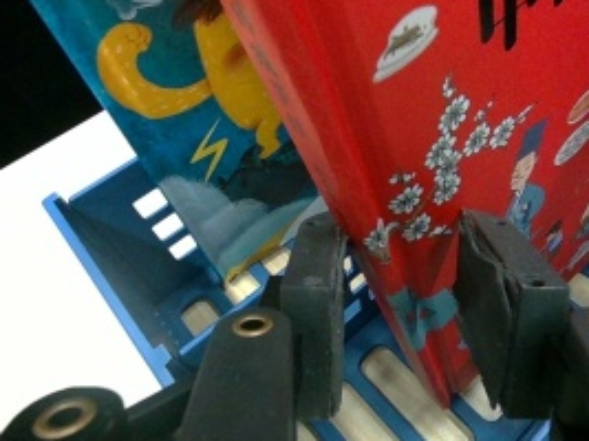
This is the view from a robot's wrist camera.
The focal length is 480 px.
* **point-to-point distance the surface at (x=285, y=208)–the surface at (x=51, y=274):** 142 millimeters
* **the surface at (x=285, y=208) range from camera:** 243 millimeters
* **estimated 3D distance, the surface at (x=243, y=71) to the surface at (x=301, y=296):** 129 millimeters
